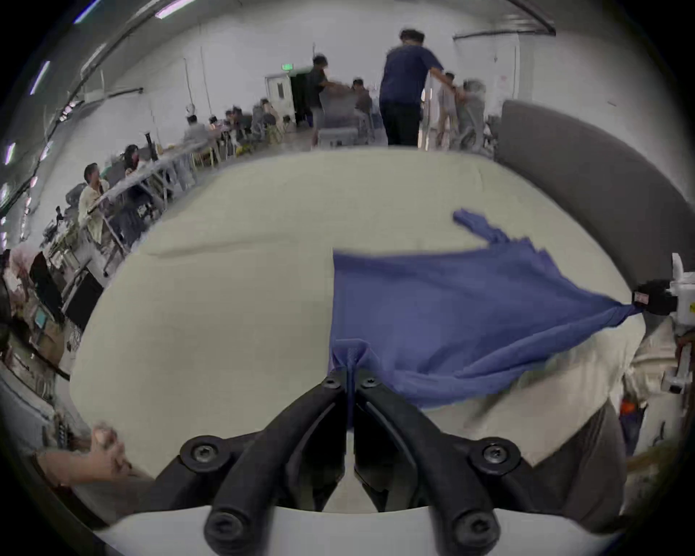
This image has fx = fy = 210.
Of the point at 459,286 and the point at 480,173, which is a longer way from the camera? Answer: The point at 480,173
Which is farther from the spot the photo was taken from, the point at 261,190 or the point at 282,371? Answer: The point at 261,190
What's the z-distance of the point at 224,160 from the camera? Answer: 3.486 metres
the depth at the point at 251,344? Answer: 0.284 metres
